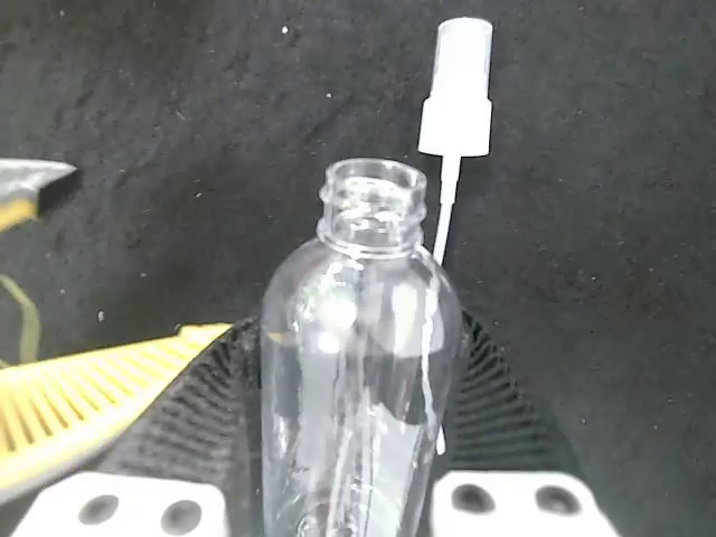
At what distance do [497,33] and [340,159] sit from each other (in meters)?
0.069

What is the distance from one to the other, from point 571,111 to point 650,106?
0.028 m

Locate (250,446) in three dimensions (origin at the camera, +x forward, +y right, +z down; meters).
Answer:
(0.089, -0.018, 0.032)

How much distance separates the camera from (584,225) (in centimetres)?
18.7

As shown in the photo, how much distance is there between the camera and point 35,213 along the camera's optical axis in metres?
0.139

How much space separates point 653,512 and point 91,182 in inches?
10.13

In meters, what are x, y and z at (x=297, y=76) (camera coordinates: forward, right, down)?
(0.181, -0.019, -0.066)

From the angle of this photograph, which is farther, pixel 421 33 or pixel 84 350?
pixel 84 350

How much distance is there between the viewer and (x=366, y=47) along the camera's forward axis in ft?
0.586

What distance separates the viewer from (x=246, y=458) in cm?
8.6

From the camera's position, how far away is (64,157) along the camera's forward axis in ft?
0.616

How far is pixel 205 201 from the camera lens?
0.620 ft

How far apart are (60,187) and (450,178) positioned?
120 millimetres

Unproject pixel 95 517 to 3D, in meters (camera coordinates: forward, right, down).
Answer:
(0.072, -0.036, 0.036)

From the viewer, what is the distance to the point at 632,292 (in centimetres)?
19.1

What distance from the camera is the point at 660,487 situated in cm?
20.4

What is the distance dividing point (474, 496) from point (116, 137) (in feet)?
0.563

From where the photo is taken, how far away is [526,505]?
0.074 meters

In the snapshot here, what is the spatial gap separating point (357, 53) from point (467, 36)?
0.038 metres

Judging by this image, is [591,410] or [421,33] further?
[591,410]
